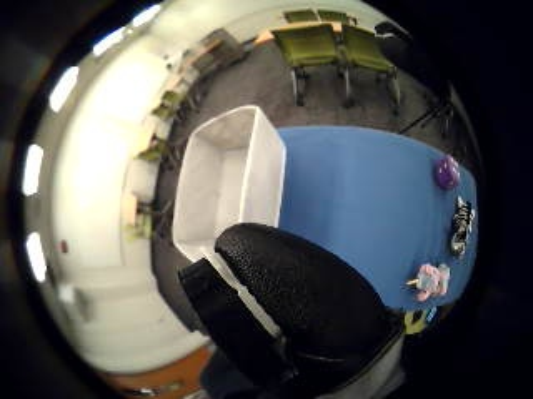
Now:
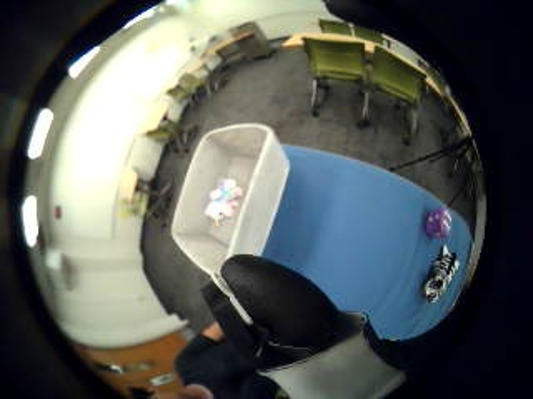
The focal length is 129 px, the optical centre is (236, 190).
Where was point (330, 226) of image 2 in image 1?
[343, 200]
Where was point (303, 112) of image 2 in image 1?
[288, 104]
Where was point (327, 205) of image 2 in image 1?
[334, 178]
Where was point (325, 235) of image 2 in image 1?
[341, 210]
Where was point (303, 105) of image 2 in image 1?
[287, 98]
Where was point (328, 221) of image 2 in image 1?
[340, 195]
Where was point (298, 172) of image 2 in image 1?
[296, 151]
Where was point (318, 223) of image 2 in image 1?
[330, 199]
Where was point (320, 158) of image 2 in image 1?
[315, 133]
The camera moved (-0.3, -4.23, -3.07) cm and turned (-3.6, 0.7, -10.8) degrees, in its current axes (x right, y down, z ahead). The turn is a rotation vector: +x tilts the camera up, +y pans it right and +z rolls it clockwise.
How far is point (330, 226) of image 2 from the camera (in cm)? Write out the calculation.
Same point in image 1: (343, 200)
Lens distortion: too large to triangulate
Depth ≈ 28.7 cm
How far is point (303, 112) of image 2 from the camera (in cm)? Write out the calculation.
Same point in image 1: (288, 104)
Lens distortion: too large to triangulate
Depth ≈ 112.1 cm
